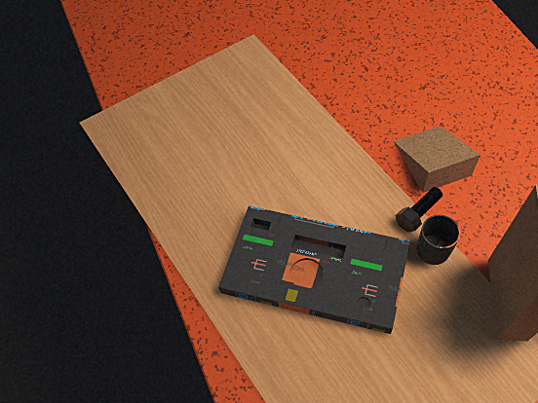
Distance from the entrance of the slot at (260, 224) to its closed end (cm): 1.2
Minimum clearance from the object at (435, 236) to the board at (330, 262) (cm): 0.8
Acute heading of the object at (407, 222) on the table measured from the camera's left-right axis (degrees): 43
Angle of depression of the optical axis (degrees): 58
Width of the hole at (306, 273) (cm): 3.5
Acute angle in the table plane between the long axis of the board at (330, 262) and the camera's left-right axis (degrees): 17
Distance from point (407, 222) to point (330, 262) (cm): 9.6
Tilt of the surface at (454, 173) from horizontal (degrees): 90
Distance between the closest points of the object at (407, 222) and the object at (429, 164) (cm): 0.5
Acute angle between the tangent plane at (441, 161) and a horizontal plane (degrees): 27
